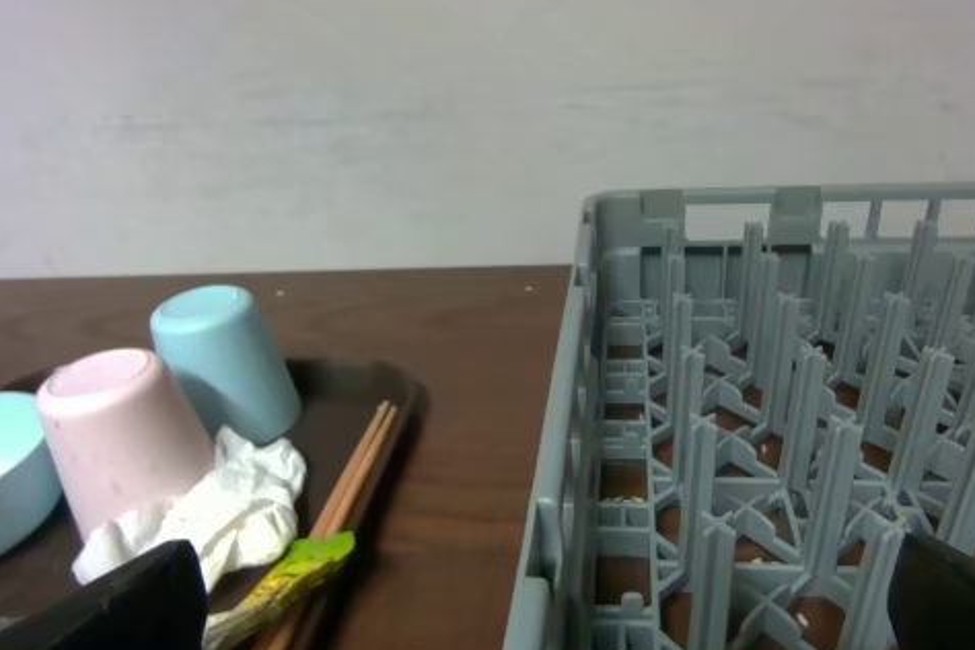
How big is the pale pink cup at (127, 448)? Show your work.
Physical span ≈ 8.1 cm
Opposite edges: (86, 356), (152, 502)
Apparent span = √((152 − 86)² + (502 − 356)²) = 160 px
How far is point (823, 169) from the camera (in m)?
0.56
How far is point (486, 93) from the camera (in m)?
0.55
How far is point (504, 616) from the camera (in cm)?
28.9
